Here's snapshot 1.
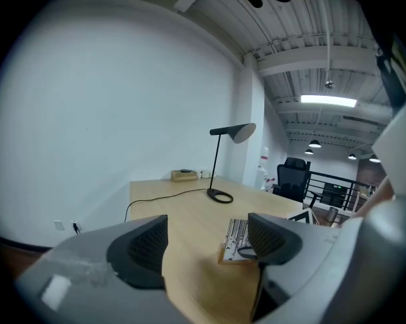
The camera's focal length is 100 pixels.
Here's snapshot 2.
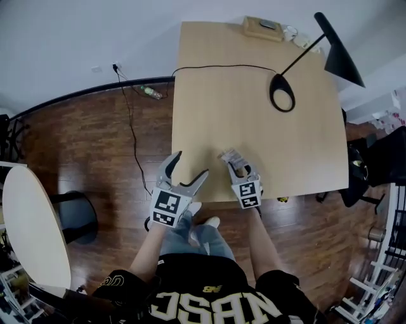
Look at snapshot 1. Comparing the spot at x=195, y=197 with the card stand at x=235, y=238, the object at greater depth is the spot at x=195, y=197.
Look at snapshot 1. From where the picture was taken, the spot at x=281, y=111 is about 248.9 cm away.
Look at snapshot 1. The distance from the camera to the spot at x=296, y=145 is 374.3 cm.
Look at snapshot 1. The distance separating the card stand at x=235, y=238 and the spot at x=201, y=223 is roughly 19.2 cm.
